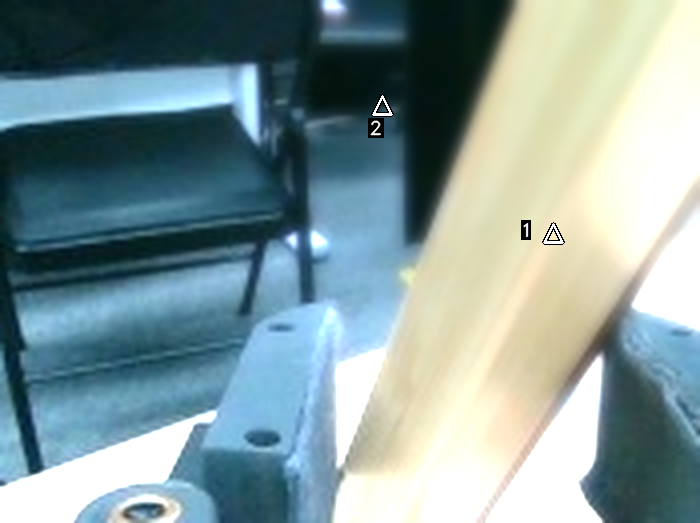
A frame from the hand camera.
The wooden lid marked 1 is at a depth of 76mm.
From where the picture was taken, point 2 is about 2709mm away.
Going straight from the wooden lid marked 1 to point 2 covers 2676mm.
